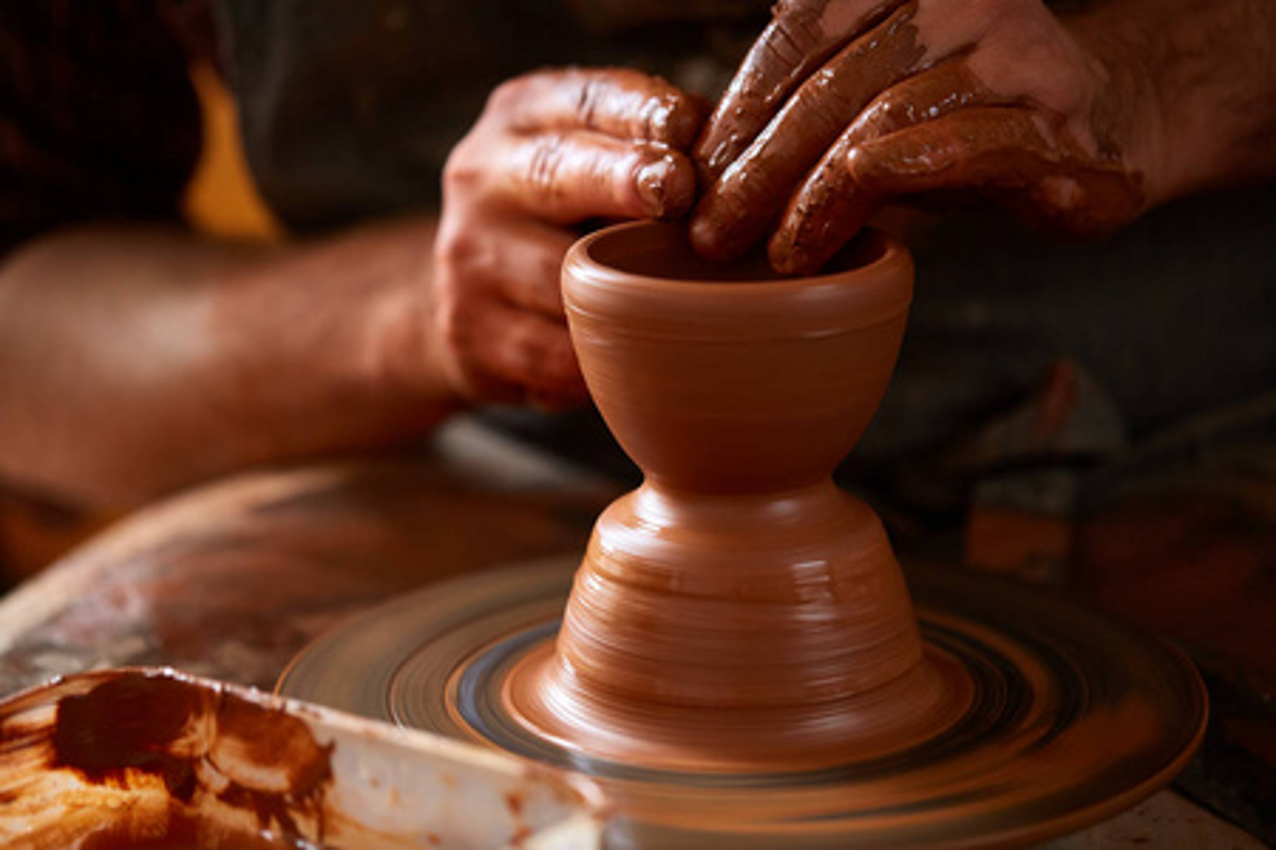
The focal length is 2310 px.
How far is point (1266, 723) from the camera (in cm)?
69.4
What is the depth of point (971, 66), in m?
0.663
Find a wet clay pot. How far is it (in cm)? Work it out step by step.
Position in the image: (735, 519)
Edge pixels: (735, 264), (747, 769)
Apparent span = sqrt((747 - 735)^2 + (769 - 264)^2) = 505 px
Actual span ≈ 14.0 cm
Depth = focal length * actual span / apparent span = 2310 * 14.0 / 505 = 64.0 cm
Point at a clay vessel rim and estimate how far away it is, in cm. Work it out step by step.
Position in the image: (741, 284)
Edge pixels: (565, 264), (908, 276)
Apparent span = sqrt((908 - 565)^2 + (276 - 264)^2) = 343 px
Actual span ≈ 9.5 cm
Depth = focal length * actual span / apparent span = 2310 * 9.5 / 343 = 64.0 cm
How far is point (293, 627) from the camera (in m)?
0.791
